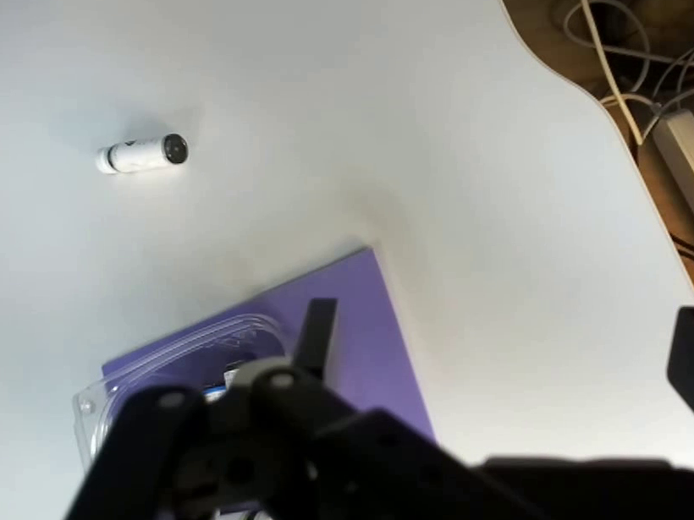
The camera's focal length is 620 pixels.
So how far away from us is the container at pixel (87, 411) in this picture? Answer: 0.514 meters
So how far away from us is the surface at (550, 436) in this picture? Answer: 0.356 meters
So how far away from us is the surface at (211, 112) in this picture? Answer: 0.504 meters
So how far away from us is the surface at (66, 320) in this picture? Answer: 0.555 meters
